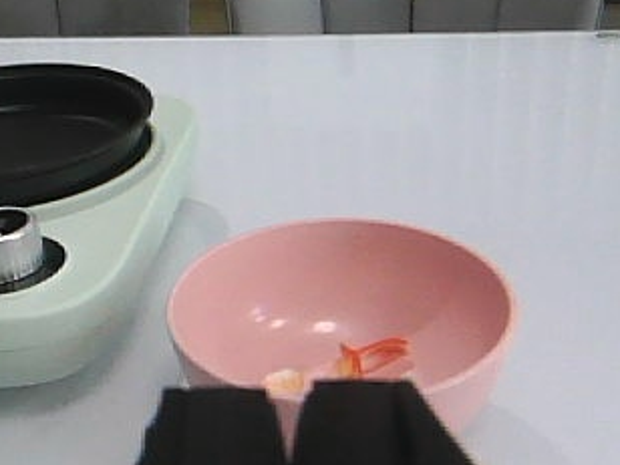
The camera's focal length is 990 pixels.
- nearer the camera, the spot at pixel (542, 224) or the spot at pixel (445, 333): The spot at pixel (445, 333)
- depth to the spot at pixel (218, 381): 0.336 m
- the spot at pixel (75, 206)–the spot at pixel (445, 333) distance: 0.178 m
